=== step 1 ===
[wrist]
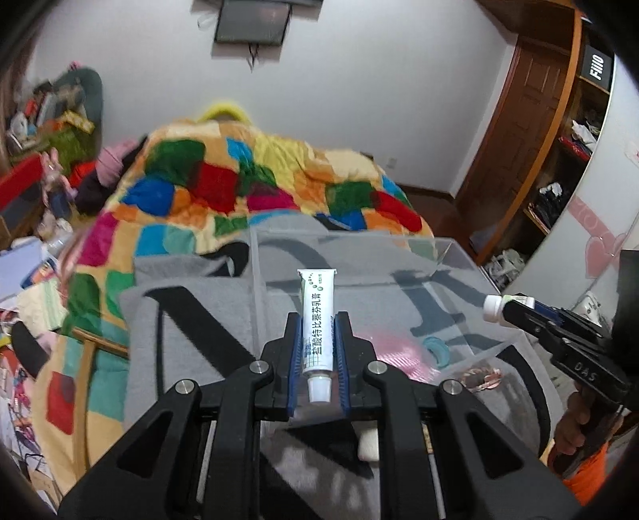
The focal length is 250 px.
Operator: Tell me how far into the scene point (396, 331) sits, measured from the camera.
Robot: Approximately 254 millimeters
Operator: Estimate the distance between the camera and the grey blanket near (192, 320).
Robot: Approximately 208 millimeters
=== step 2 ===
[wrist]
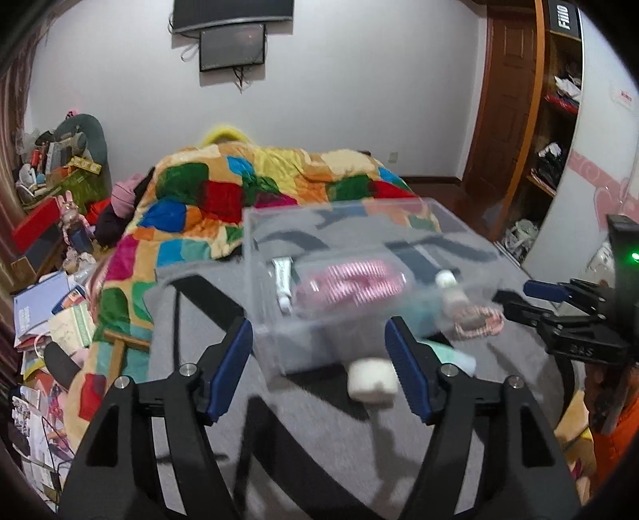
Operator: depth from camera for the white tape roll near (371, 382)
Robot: Approximately 155 millimeters
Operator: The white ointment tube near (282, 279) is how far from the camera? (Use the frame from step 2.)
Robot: Approximately 264 millimeters
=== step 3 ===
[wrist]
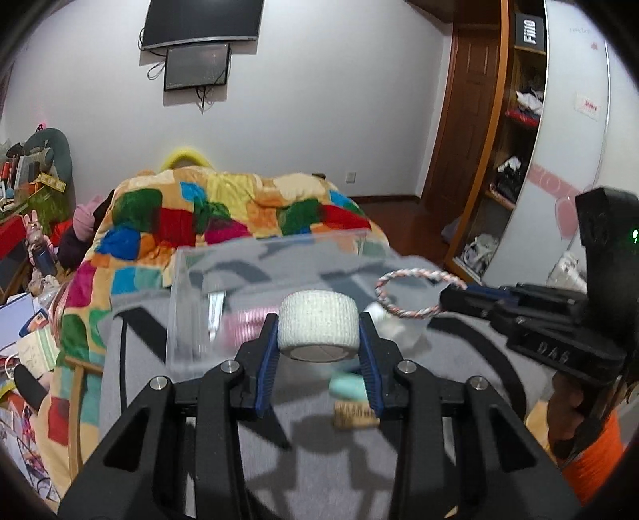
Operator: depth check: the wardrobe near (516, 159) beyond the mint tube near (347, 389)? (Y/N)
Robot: Y
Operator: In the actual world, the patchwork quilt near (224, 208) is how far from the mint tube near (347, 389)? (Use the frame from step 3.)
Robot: Approximately 716 millimeters
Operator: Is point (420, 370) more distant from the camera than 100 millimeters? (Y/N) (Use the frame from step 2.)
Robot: N
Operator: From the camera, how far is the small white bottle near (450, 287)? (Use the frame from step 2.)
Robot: Approximately 178 millimeters
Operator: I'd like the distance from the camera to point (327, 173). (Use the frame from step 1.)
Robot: Approximately 752 millimeters
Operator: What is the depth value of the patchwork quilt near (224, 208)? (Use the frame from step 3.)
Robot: Approximately 762 millimeters
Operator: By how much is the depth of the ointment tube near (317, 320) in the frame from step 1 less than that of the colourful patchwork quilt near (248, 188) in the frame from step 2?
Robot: 582 millimeters
